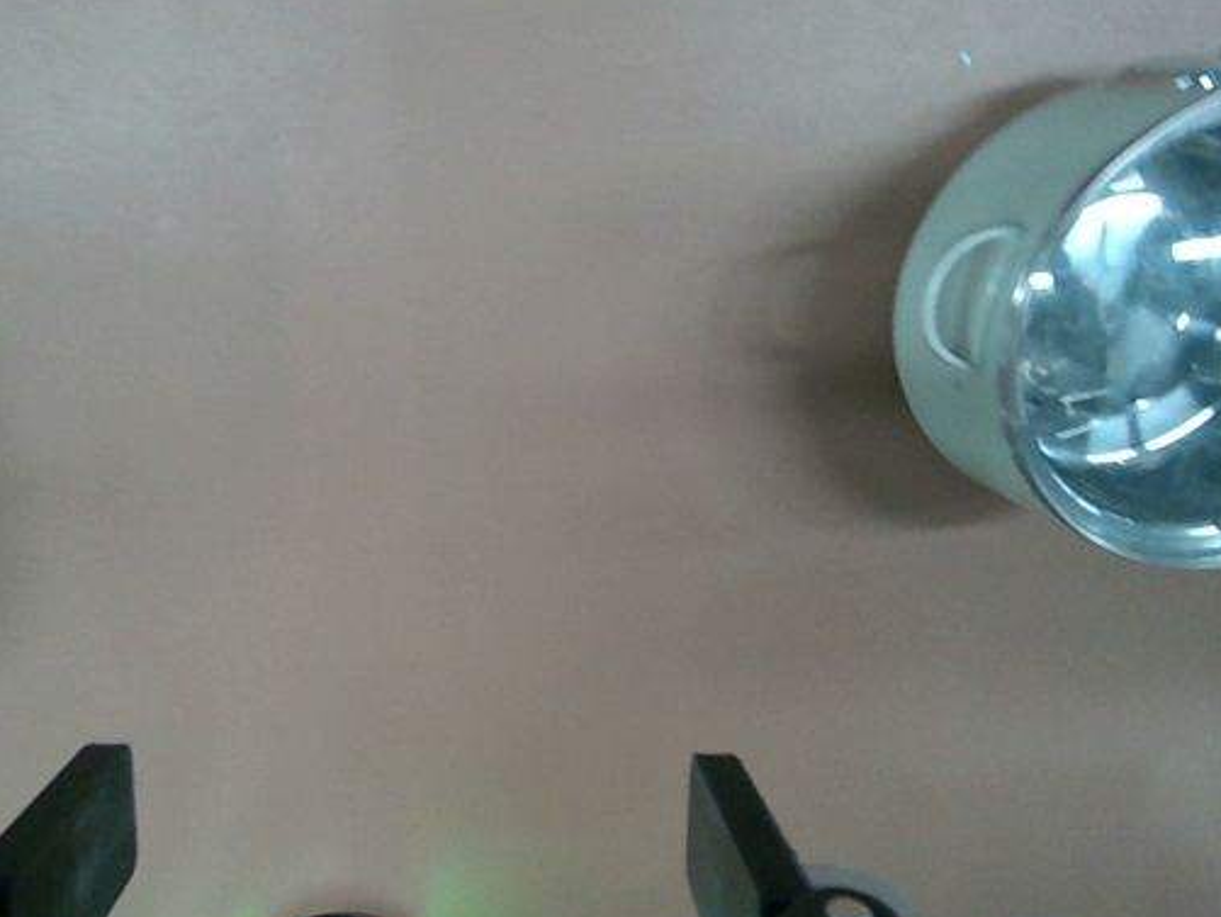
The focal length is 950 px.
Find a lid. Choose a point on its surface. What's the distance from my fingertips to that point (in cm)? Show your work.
Where the fingertips would meet: pixel (413, 804), depth ≈ 16.4 cm
Lid: pixel (1122, 387), depth ≈ 50.9 cm
Ahead = object depth − fingertip depth = 50.9 − 16.4 = 34.5 cm
Right of the fingertips ≈ 36.5 cm
Down from the fingertips ≈ -9.5 cm
Distance = √(ahead² + right² + down²) = √(34.5² + 36.5² + (-9.5)²) = 51.1 cm
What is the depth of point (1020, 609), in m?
0.65
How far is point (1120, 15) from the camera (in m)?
0.53
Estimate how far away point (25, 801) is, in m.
0.68
